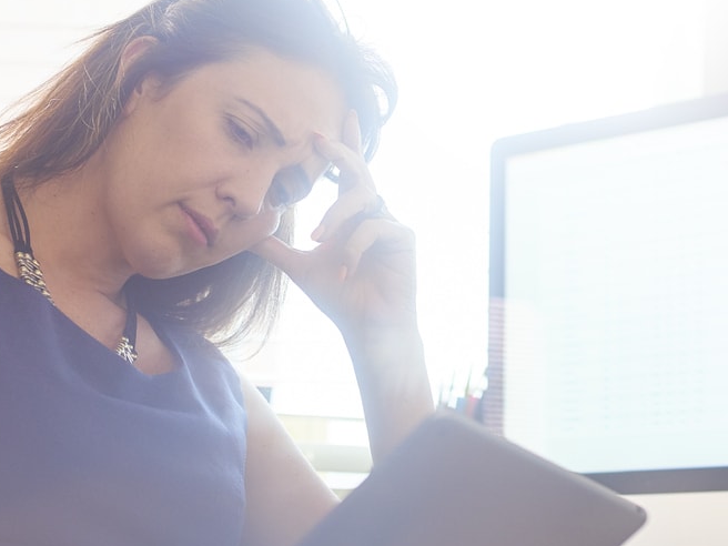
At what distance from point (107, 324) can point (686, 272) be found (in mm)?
600

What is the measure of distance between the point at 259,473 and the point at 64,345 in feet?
0.96

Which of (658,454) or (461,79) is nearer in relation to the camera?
(658,454)

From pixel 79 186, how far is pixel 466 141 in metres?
0.90

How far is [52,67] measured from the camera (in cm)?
216

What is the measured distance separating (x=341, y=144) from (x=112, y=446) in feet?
1.28

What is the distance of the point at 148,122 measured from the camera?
119 centimetres

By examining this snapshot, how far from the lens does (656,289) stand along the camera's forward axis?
1319mm

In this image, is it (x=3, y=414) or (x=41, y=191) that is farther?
(x=41, y=191)

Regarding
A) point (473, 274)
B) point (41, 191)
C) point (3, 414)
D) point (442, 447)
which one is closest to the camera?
point (442, 447)

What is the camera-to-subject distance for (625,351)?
1330 millimetres

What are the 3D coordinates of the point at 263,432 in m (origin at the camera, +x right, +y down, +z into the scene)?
(-0.11, 0.17, 1.33)

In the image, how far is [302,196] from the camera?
125cm

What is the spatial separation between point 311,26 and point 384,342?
13.1 inches

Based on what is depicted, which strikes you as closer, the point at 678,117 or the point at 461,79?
the point at 678,117

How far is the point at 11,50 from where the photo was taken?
2.17m

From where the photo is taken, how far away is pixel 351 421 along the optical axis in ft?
6.44

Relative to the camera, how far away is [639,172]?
53.5 inches

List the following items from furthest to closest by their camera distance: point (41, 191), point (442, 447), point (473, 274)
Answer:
point (473, 274) > point (41, 191) > point (442, 447)

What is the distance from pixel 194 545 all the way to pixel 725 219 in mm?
631

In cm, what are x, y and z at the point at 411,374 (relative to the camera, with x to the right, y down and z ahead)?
(5, 10, 128)

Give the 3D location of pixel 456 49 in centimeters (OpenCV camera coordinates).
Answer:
(15, -37, 205)

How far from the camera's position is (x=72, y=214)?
120 cm
